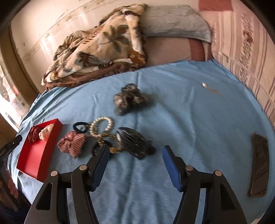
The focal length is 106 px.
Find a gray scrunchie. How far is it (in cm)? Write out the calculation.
Pixel: (130, 100)
Endpoints: (114, 104), (140, 91)
Apparent size = sqrt((140 - 114)**2 + (104 - 91)**2) = 29 px
Physical size ~ 8.0 cm
Depth = focal length * physical size / apparent size = 106 * 8.0 / 29 = 29.2 cm
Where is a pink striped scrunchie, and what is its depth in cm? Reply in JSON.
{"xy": [72, 143], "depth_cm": 22.2}
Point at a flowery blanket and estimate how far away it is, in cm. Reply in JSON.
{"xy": [96, 46], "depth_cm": 39.0}
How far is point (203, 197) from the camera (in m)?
0.117
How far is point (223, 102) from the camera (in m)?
0.236
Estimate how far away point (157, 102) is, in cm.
29.8
